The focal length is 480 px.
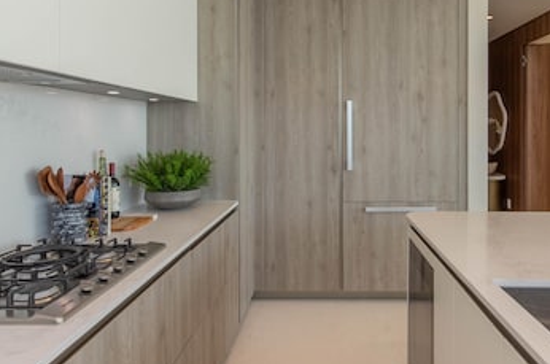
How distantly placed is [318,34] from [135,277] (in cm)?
272

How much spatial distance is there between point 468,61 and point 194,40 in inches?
82.9

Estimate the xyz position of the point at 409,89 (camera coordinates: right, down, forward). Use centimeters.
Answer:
(107, -73, 366)

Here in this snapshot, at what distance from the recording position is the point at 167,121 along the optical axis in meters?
3.10

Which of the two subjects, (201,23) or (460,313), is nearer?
(460,313)

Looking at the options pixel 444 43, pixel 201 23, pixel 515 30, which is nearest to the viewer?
pixel 201 23

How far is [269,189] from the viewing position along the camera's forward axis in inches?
151

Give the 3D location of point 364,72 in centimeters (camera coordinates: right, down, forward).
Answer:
(72, -87, 368)

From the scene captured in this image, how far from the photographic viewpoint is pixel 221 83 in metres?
3.07

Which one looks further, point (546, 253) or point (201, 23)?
point (201, 23)

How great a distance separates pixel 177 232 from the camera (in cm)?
212

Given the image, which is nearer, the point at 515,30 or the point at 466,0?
the point at 466,0

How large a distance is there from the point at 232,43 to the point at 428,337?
2.05 m

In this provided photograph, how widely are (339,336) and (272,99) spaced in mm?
1800

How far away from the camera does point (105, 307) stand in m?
1.26

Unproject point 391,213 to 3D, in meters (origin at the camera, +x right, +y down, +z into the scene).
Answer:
(0.93, 0.24, 3.76)

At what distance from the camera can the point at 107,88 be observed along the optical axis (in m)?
2.05

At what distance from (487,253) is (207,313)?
1298mm

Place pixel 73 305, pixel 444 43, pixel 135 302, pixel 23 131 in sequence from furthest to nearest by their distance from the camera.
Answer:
pixel 444 43 → pixel 23 131 → pixel 135 302 → pixel 73 305

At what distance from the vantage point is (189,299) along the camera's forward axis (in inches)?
79.7

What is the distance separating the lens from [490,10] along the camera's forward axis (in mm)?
4801

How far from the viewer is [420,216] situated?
7.81 ft

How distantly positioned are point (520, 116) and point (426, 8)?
255cm
